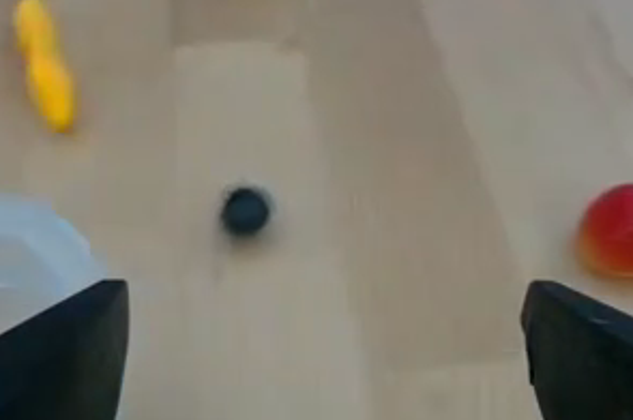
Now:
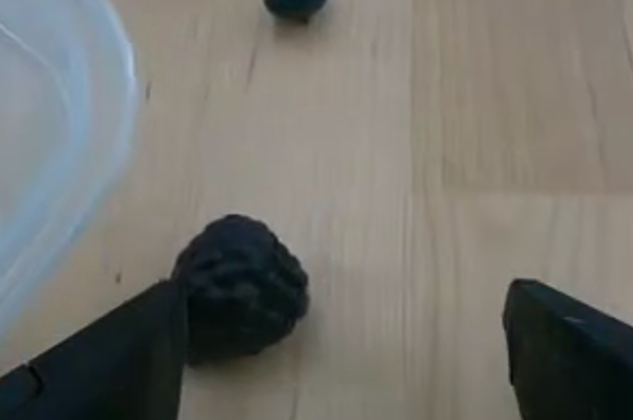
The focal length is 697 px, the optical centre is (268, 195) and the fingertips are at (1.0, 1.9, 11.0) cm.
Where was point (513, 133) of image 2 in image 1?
[433, 315]
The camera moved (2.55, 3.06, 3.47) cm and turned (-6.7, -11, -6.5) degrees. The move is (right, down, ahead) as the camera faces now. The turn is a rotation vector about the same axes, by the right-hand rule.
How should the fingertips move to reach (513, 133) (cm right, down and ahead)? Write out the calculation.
In image 1: (433, 315)
Lens distortion: small
With the camera's turn undone = (433, 315) rotated by (6.7, 11, 6.5) degrees = (568, 264)
Disparity in y = 264 − 133 = 131 px
Pixels from centre = 264 − 195 = 69 px
Depth = (focal length × move down − pixels from centre × move ahead) ÷ disparity = (697 × 3.06 − 69 × 3.47) ÷ 131 = (2132.82 − 239.43) ÷ 131 = 1893.39 ÷ 131 = 14.5 cm
Right of the camera = (x − centre x) × depth ÷ focal length = (513 − 268) × 14.5 ÷ 697 = 5.1 cm
Down from the camera = (y − centre y) × depth ÷ focal length = (133 − 195) × 14.5 ÷ 697 = -1.3 cm
From the fingertips = (right, down, depth) − fingertips = (5.1, -1.3, 14.5) − (1.0, 1.9, 11.0) = (4.1, -3.2, 3.5) cm
Between the fingers? no
